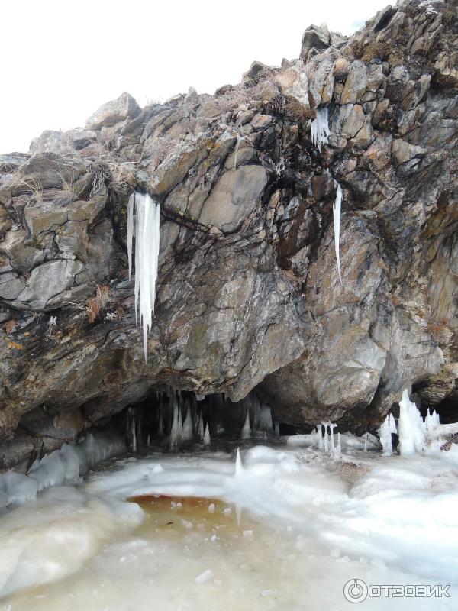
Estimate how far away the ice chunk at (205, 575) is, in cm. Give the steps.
Edges: (196, 583), (212, 570)
Actual span ~ 33.6 cm
Span in the image = sqrt((212 - 196)**2 + (583 - 570)**2) = 21 px
Focal length ~ 370 px
Distance = focal length * actual span / span in the image = 370 * 33.6 / 21 = 592.0 cm
